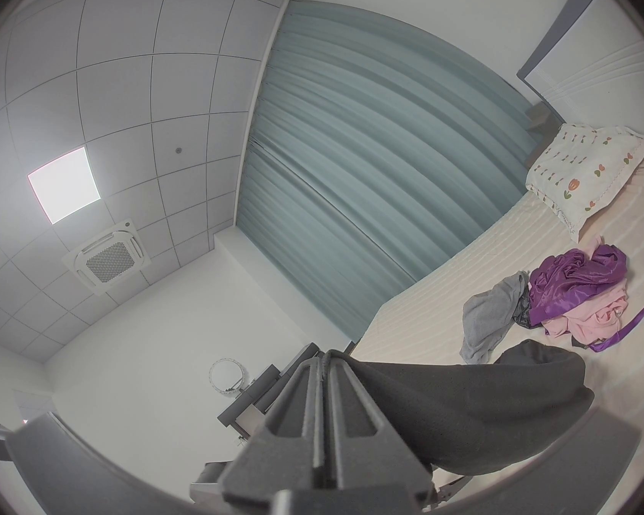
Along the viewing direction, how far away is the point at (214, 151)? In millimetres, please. Around 1981 mm.
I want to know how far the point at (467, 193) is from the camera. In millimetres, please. Around 1220 mm.
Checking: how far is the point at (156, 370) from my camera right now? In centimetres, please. Around 201.0 cm.
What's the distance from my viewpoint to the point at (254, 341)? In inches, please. Around 109.4 in.
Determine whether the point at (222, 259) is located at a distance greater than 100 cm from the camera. Yep.
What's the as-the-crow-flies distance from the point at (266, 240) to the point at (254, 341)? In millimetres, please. Around 1578 mm.
